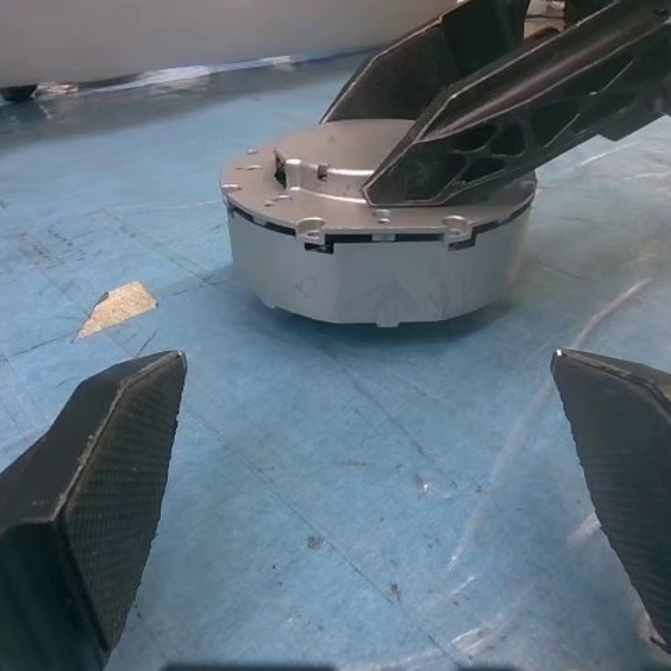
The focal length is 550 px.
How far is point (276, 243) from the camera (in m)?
0.141
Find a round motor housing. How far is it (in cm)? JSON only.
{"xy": [329, 257], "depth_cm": 13.6}
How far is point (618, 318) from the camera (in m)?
0.161
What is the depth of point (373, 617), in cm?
9.2
